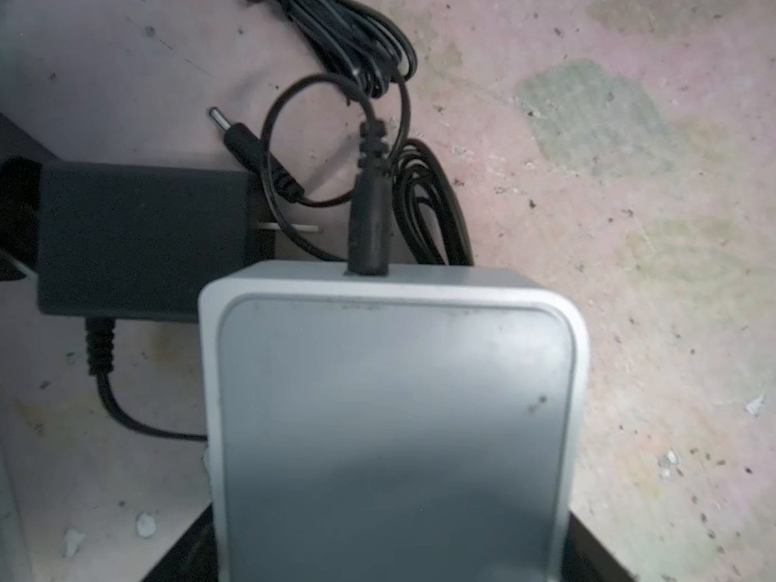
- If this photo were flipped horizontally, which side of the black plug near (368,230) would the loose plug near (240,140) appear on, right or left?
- Right.
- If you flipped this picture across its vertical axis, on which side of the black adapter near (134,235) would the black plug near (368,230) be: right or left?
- Left.
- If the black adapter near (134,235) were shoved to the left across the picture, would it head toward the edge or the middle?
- The edge.
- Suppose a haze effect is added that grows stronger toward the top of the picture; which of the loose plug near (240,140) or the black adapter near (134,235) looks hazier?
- The loose plug.
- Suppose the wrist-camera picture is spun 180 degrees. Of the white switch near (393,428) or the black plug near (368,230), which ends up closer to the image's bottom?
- The black plug.
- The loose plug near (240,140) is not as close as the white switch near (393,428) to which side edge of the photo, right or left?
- Right.
